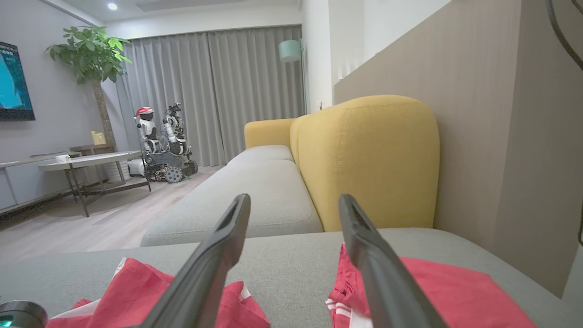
I'd like the distance from the camera to the garment seen at x=150, y=296. -> 0.29 meters
Quick one: depth of the yellow backrest seen at x=364, y=160? -> 0.58 meters
The surface at x=417, y=78 or the surface at x=145, y=164: which one is nearer the camera? -> the surface at x=417, y=78
What's the distance to the surface at x=154, y=119 from the camera position? -> 3.56 meters
How much distance separates the camera from the surface at x=81, y=297? -> 0.34 meters
How far away from the viewer does the surface at x=214, y=21 sit? -> 3.25 meters
